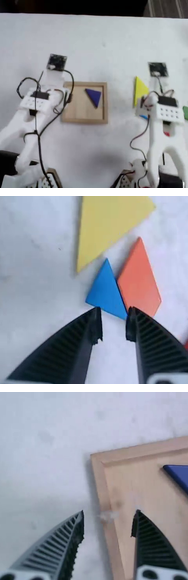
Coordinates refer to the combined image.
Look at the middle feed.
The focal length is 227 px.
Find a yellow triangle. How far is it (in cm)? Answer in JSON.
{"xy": [107, 210], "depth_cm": 14.4}
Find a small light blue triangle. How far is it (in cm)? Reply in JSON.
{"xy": [106, 292], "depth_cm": 15.2}
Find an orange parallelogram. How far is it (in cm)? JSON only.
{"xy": [138, 281], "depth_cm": 15.1}
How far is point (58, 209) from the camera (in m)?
0.151
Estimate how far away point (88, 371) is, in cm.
16.7
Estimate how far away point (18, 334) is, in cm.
16.3
